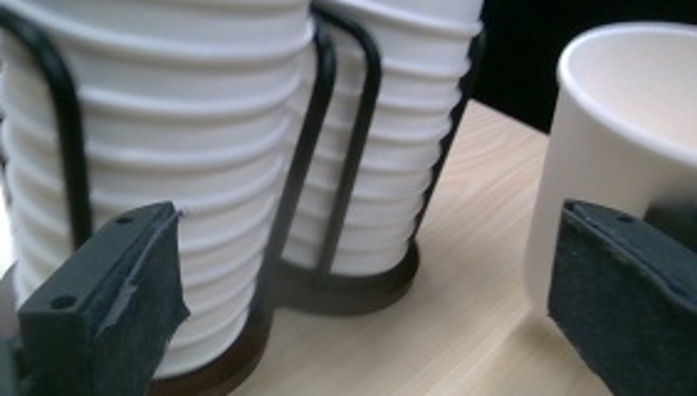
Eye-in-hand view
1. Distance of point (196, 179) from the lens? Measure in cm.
14.5 cm
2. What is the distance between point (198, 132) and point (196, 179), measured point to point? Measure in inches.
0.6 in
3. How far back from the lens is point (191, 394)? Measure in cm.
18.4 cm
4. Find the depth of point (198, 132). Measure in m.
0.137 m
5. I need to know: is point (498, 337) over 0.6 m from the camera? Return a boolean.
False
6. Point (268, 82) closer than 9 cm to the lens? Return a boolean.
False
